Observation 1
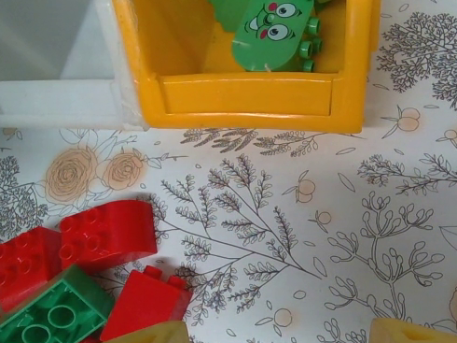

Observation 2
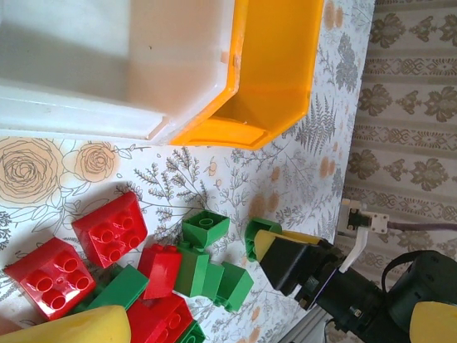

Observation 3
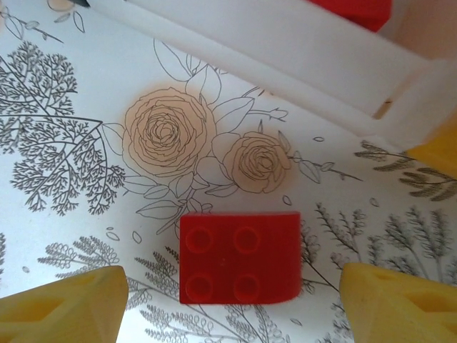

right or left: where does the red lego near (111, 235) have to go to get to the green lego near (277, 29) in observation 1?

right

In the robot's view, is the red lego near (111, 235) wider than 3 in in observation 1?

no

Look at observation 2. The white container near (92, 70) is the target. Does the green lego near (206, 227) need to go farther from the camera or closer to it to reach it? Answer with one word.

closer

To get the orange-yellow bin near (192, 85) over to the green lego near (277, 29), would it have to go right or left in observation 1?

right

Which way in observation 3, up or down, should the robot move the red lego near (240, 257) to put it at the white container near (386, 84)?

up

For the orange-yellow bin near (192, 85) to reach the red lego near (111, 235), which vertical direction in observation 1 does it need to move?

down

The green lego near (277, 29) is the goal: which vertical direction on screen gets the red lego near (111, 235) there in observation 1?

up

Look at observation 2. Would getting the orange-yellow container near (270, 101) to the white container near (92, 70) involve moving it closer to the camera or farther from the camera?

closer

